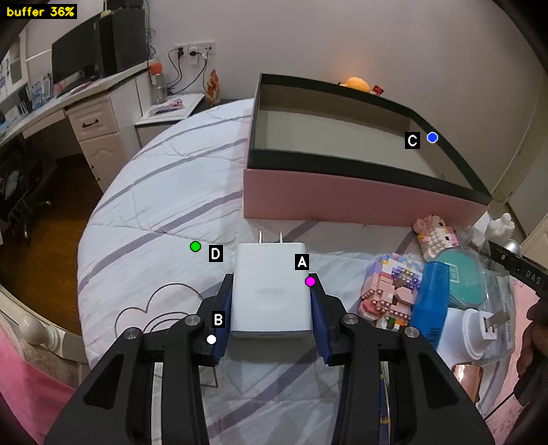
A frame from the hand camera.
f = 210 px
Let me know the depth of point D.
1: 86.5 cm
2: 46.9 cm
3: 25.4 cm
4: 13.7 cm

4

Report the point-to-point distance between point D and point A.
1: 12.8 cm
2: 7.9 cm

2

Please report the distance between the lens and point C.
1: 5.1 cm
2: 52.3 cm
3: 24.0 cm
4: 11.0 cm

3

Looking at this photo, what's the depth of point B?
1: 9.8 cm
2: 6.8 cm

2

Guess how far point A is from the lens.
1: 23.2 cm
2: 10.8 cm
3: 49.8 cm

2

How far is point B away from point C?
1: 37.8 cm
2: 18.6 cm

1

